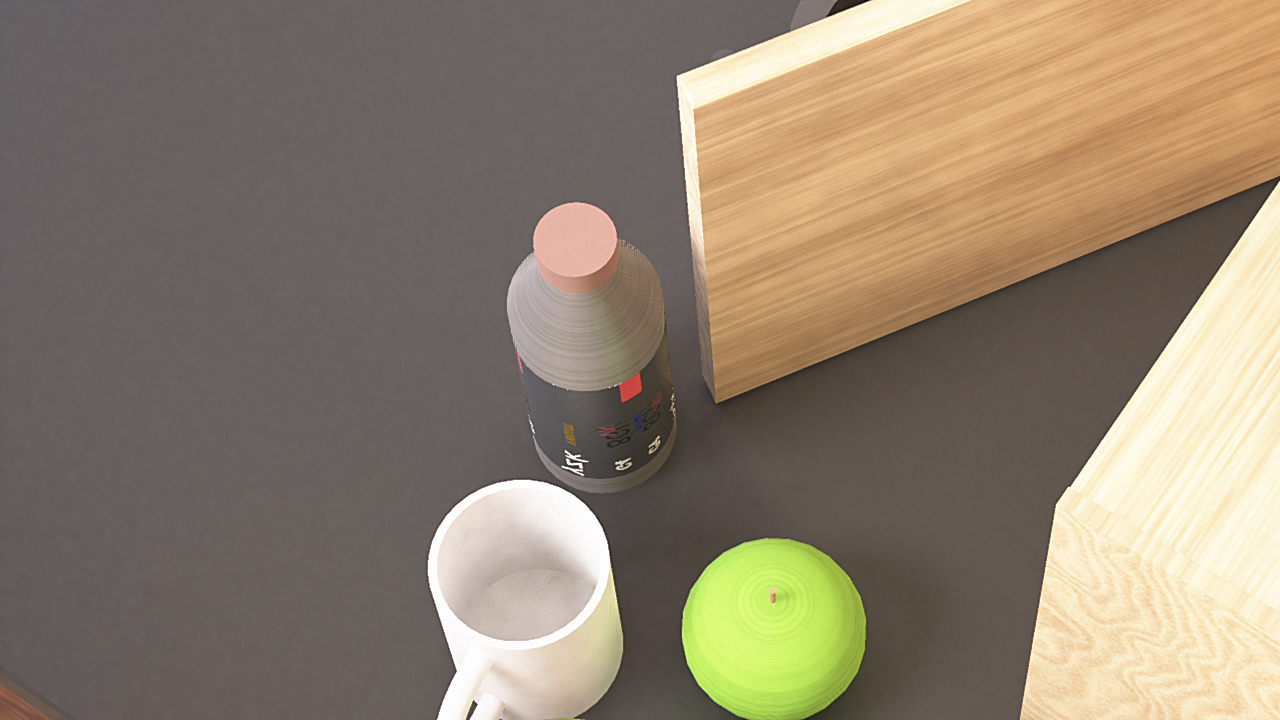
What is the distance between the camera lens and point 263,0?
1372 mm

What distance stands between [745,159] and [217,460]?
29.4 centimetres

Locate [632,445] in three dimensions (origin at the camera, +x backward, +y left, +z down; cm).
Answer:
(-122.8, 0.3, 3.3)

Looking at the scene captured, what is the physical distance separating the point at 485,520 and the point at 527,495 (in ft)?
0.074

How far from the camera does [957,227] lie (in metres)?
1.222

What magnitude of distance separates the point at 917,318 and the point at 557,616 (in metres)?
0.192

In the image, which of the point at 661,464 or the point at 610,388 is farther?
the point at 661,464

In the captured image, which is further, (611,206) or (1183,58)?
(611,206)

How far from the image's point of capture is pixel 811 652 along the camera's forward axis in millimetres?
1169

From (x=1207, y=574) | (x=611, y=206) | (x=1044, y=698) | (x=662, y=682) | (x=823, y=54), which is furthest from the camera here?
(x=611, y=206)

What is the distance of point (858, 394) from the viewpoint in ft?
4.186

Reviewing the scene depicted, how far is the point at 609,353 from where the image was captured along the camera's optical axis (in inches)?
45.51

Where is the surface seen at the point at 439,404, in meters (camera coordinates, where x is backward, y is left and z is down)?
(-1.284, 0.082, 0.018)

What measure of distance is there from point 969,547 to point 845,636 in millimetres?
92

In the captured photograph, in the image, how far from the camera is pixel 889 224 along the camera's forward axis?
1.196 meters

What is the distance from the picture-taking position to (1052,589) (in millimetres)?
1049

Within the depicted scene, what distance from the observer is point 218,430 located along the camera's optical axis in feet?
4.215
